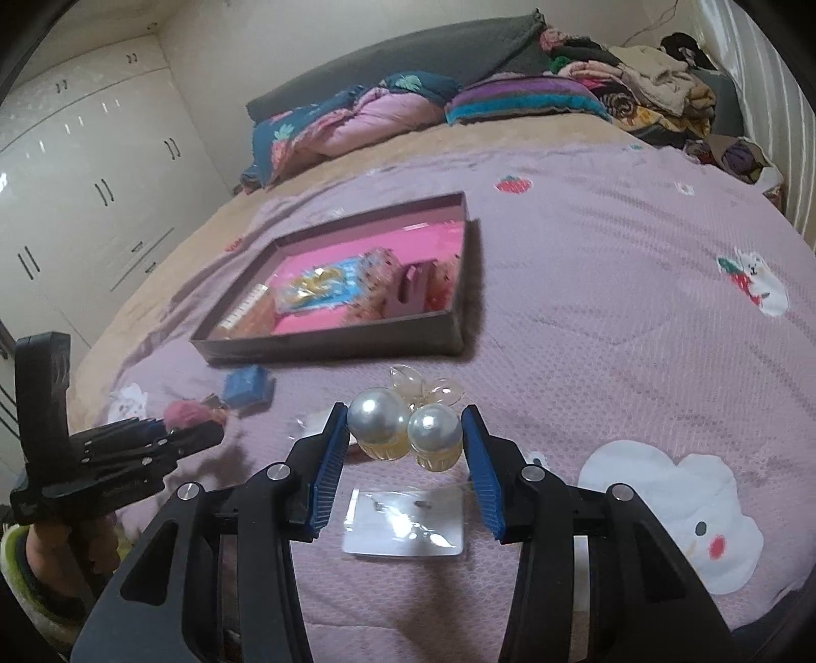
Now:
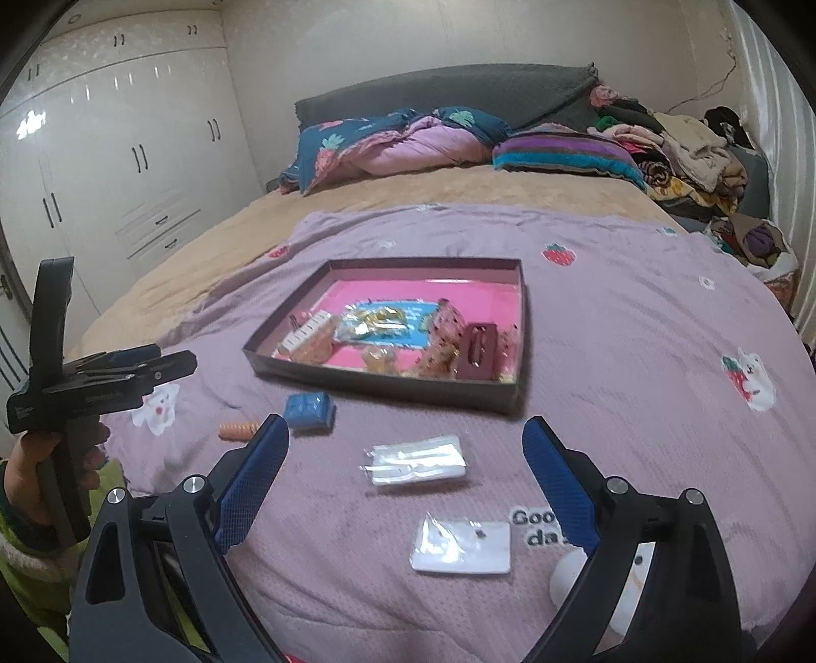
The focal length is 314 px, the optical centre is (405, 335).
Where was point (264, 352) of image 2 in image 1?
[209, 337]
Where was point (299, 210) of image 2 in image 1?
[260, 205]
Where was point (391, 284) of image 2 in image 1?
[336, 248]
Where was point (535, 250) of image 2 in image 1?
[487, 185]
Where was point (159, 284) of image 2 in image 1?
[137, 306]
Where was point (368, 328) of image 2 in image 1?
[307, 292]
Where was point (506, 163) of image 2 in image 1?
[460, 117]
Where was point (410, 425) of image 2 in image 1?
[344, 384]
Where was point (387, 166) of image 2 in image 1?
[342, 144]
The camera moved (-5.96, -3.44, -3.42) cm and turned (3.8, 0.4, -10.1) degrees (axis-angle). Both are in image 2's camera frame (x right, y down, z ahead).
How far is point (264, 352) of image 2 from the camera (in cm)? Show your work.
Same point in image 1: (209, 337)
Lens distortion: too large to triangulate
Depth ≈ 37.0 cm
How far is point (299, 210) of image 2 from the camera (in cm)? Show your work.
Same point in image 1: (260, 205)
Lens distortion: too large to triangulate
Depth ≈ 108.9 cm
